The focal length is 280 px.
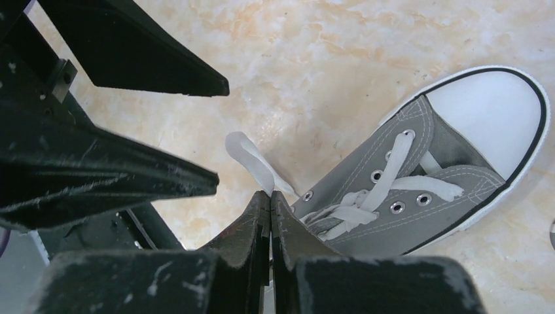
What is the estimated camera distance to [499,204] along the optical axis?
196 mm

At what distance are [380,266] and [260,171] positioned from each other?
127mm

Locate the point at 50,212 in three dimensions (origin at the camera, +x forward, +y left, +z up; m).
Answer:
(0.122, 0.099, -0.024)

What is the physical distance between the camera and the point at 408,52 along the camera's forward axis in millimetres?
230

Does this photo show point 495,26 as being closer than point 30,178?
No

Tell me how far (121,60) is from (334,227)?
14.7 cm

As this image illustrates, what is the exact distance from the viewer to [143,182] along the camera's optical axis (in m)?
0.11

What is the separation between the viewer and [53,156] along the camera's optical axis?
0.286 feet

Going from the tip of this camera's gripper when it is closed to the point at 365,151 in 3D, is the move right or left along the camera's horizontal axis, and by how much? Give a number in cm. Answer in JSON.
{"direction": "right", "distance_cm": 6.4}

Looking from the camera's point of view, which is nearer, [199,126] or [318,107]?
[318,107]

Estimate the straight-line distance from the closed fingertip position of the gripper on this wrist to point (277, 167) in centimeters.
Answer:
11.2

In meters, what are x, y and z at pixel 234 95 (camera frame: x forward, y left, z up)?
(0.286, 0.044, 0.064)

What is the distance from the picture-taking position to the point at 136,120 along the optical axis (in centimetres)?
33.3

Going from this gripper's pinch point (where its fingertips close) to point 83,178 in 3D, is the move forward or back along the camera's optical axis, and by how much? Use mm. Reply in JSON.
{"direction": "back", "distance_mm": 41}

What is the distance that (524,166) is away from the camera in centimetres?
16.9

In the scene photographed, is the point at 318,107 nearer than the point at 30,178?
No

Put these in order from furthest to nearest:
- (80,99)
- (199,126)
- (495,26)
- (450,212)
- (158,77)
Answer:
(80,99) → (199,126) → (495,26) → (450,212) → (158,77)

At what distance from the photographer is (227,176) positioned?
0.28 m

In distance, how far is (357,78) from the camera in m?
0.24

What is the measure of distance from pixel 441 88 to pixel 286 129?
0.13 m

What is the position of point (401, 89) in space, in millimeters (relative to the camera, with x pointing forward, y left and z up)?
(228, -100, 56)

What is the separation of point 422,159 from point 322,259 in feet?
0.56

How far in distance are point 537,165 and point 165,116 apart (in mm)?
333

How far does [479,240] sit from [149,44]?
0.787ft

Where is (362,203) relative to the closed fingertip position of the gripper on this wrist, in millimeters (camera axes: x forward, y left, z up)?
(17, -54, -5)

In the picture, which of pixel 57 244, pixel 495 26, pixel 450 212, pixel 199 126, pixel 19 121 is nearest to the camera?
pixel 19 121

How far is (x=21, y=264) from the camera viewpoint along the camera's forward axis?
14.62 inches
